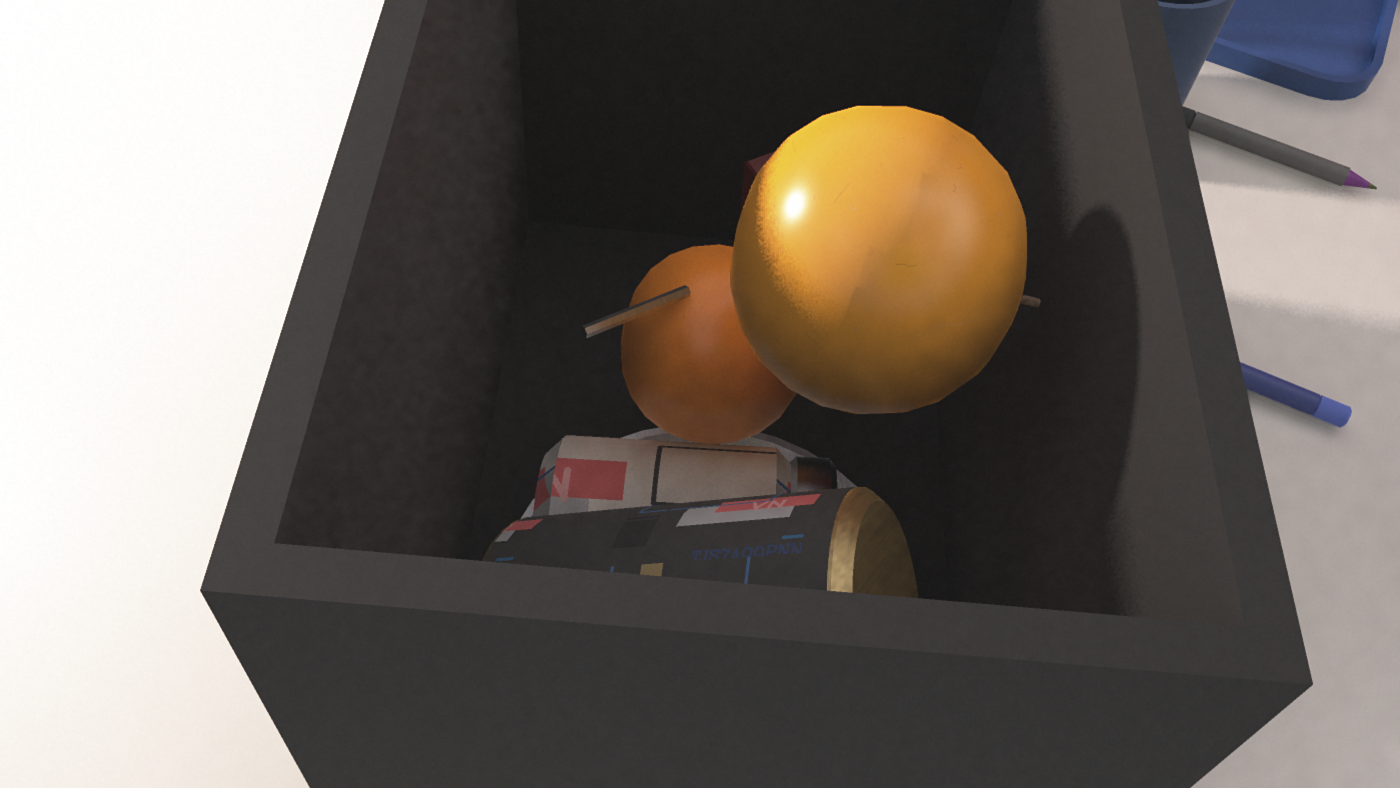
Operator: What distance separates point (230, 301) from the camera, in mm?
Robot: 539
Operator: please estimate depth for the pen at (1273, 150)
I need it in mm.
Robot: 625
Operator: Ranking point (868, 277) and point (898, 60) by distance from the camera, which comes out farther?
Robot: point (898, 60)
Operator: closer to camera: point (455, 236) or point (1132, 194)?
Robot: point (1132, 194)
